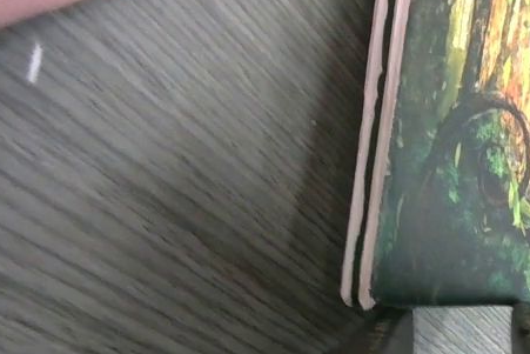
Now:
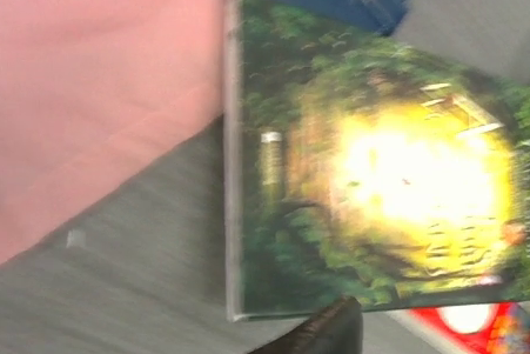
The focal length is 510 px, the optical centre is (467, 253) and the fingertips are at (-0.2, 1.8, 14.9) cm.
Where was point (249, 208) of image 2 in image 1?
[421, 89]
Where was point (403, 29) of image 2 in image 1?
out of view
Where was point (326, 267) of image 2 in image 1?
[512, 224]
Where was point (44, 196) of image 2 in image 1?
out of view
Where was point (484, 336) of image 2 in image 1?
out of view
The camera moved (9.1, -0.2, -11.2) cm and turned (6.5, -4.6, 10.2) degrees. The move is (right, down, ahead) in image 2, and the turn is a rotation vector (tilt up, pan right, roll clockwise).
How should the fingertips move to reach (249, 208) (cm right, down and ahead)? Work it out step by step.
Match in image 1: (421, 89)
Lens distortion: small
Without the rotation = (421, 89) rotated by (-6.5, 4.6, -10.2) degrees = (440, 158)
Disparity in x = 440 - 249 = 191 px
Pixels from centre = 440 - 467 = -27 px
Depth = (focal length × move right - pixels from centre × move ahead) / disparity = (510 × 9.1 - (-27) × (-11.2)) / 191 = (4641 - 302.4) / 191 = 4338.6 / 191 = 22.7 cm
Right of the camera = (x - centre x) × depth / focal length = (249 - 467) × 22.7 / 510 = -9.7 cm
Down from the camera = (y - centre y) × depth / focal length = (208 - 253) × 22.7 / 510 = -2.0 cm
From the fingertips = (right, down, depth) - fingertips = (-9.7, -2.0, 22.7) - (-0.2, 1.8, 14.9) = (-9.5, -3.8, 7.8) cm
Between the fingers? no
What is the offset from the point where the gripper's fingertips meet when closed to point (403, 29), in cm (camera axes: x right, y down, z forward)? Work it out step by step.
Match in image 1: out of view, so can't triangulate
Depth by eye ≈ 33.0 cm
Right of the camera = (x - centre x) × depth / focal length = (403 - 467) × 33.0 / 510 = -4.1 cm
Down from the camera = (y - centre y) × depth / focal length = (29 - 253) × 33.0 / 510 = -14.5 cm
From the fingertips = (right, down, depth) - fingertips = (-4.1, -14.5, 33.0) - (-0.2, 1.8, 14.9) = (-3.9, -16.3, 18.1) cm
Between the fingers? no
